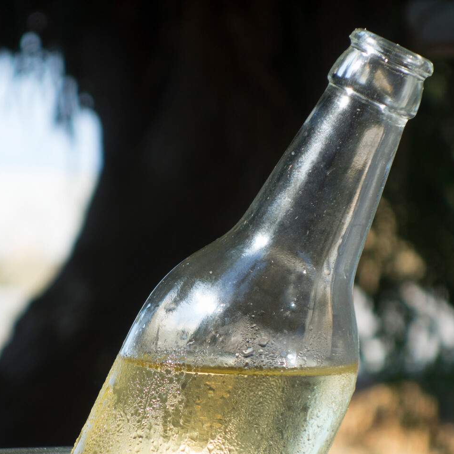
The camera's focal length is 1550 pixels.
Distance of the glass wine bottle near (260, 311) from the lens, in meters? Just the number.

0.48

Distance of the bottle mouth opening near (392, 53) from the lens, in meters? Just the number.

0.47

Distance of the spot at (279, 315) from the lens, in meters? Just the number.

0.48

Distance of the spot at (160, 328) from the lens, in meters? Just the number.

0.49

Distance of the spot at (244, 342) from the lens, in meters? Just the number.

0.48

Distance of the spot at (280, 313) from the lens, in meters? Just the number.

0.48

